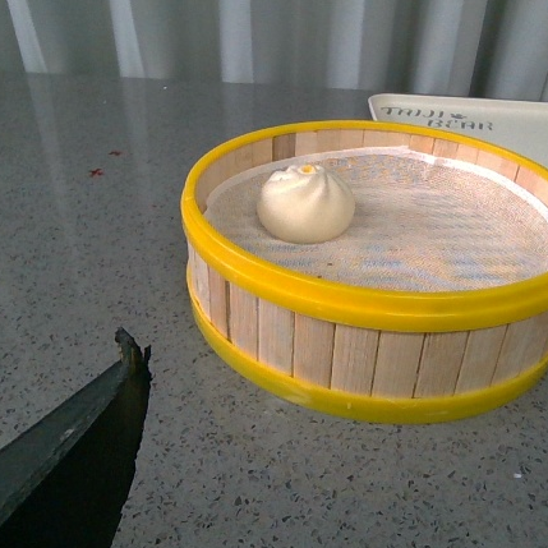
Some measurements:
How far to the side of the end effector does the yellow-rimmed wooden steamer basket at x=388, y=319 lie? Measure in centimetres.
Answer: 2.1 centimeters to the right.
Hey, is the small white bun at x=305, y=202 within 29 centimeters of your fingertips right now? Yes or no?
Answer: Yes.
From the fingertips, how far forward (along the gripper axis) is the yellow-rimmed wooden steamer basket at x=388, y=319? Measure in centimetres.
Answer: 7.9 centimeters.
